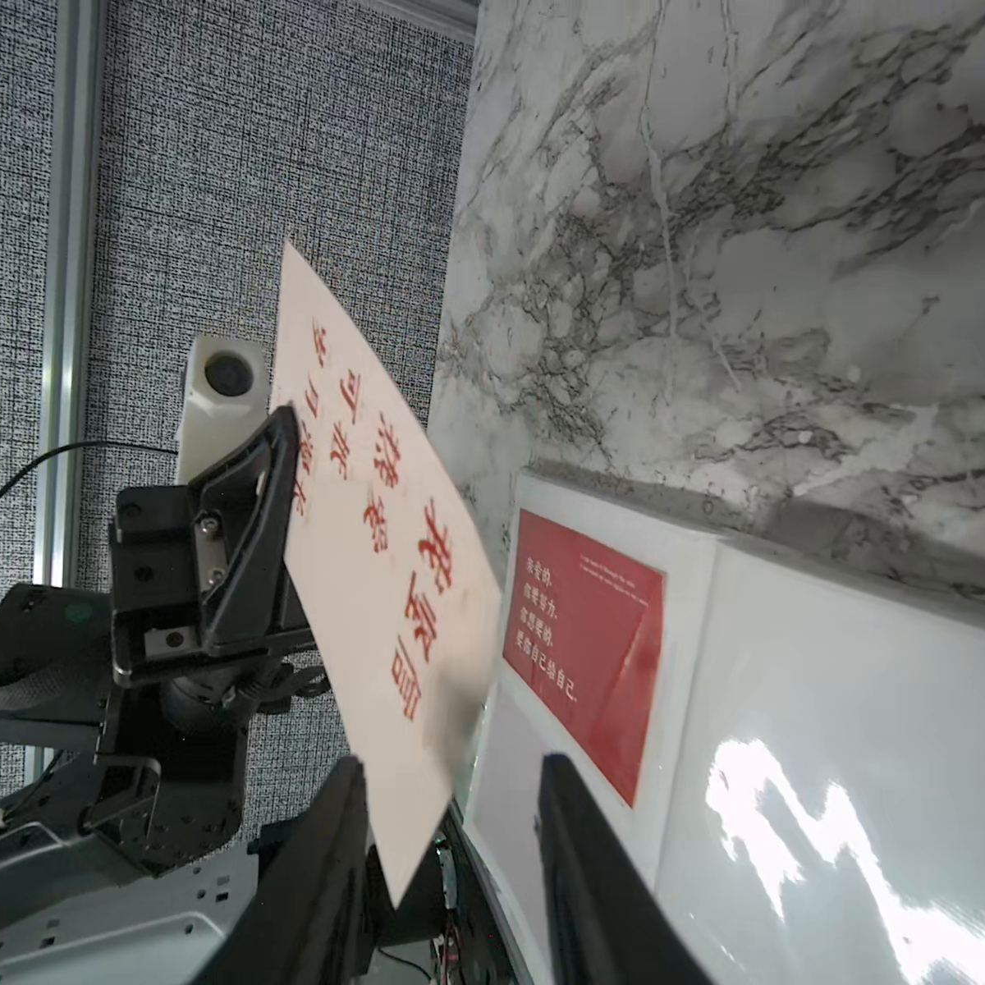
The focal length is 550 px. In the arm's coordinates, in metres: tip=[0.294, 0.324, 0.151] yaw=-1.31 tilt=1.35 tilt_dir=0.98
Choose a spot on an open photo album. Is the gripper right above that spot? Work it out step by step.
Open photo album: at (965, 767)
Spot straight below the gripper: (958, 771)
Offset right in the picture: about 0.001 m
Offset up in the picture: about 0.001 m
Picture right, in the arm's axes = (cos(yaw), sin(yaw)) = (cos(-1.31), sin(-1.31)) = (0.258, -0.966)
Picture up, in the arm's axes = (-sin(yaw), cos(yaw)) = (0.966, 0.258)
Move = offset right * picture right + offset up * picture up = 0.001 * (0.258, -0.966) + 0.001 * (0.966, 0.258) = (0.001, -0.001) m
Target = tip + move = (0.294, 0.324) + (0.001, -0.001) = (0.295, 0.323) m
Distance to move = sqrt(0.001^2 + (-0.001)^2) = 0.001 m
Lined up (within 0.02 m)? 0.001 < 0.02, so yes
